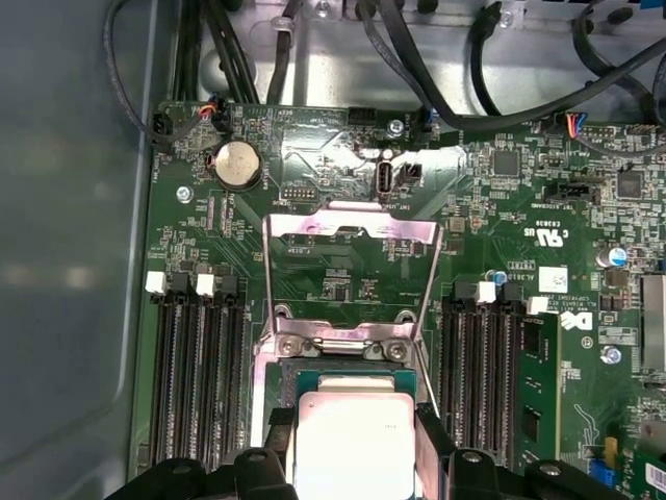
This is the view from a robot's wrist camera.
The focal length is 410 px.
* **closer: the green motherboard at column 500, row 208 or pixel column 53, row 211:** Pixel column 53, row 211.
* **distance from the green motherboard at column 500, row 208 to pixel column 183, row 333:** 152 millimetres.
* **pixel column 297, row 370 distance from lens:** 156 millimetres.
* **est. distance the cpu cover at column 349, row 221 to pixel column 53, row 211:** 92 millimetres.
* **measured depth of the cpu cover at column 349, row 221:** 138 millimetres.
